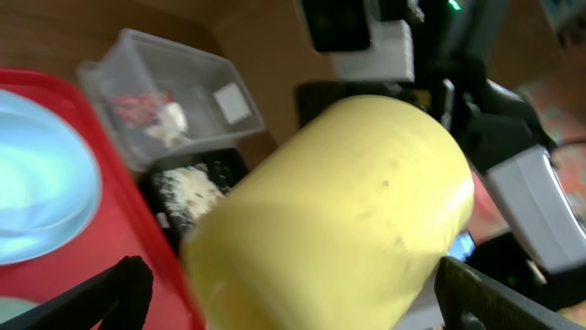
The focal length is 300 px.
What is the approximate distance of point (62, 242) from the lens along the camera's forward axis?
0.294m

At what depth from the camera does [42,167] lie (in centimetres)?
32.4

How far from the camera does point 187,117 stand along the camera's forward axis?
0.604m

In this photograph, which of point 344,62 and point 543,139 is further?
point 543,139

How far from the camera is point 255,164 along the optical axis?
2.567 feet

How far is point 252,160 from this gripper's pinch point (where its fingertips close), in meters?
0.694

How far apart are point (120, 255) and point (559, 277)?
50.4 centimetres

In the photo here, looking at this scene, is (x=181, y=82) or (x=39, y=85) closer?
(x=39, y=85)

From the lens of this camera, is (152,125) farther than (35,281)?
Yes

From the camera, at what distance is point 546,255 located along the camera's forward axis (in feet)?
1.019

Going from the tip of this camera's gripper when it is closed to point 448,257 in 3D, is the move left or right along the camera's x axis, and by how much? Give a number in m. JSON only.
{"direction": "right", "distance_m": 0.048}

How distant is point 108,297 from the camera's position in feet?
0.245

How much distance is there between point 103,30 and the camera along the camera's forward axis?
51.5 centimetres

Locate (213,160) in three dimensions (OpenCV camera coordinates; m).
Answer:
(-0.167, -0.010, 0.625)

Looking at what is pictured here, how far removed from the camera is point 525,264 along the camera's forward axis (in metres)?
0.348

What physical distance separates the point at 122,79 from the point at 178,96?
0.614 feet

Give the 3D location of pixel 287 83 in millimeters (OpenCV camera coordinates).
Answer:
(-16, -250, 906)

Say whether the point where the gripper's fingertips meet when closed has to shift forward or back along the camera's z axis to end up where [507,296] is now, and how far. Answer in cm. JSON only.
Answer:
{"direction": "back", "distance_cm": 2.9}

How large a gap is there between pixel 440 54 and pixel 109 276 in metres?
0.244

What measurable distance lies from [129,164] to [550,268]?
1.776 feet

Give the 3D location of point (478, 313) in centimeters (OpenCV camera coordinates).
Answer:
(4.7, 3.7, 7.4)

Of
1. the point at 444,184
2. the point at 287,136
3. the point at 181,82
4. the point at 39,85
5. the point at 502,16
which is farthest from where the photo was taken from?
the point at 287,136

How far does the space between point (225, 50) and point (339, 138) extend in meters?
0.941

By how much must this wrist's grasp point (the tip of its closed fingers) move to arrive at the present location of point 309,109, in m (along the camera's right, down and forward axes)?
(0.010, -0.066, 0.074)

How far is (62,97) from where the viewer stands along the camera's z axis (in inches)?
15.15

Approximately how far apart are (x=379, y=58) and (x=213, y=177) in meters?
0.482

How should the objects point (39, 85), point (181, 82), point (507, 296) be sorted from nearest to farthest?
1. point (507, 296)
2. point (39, 85)
3. point (181, 82)
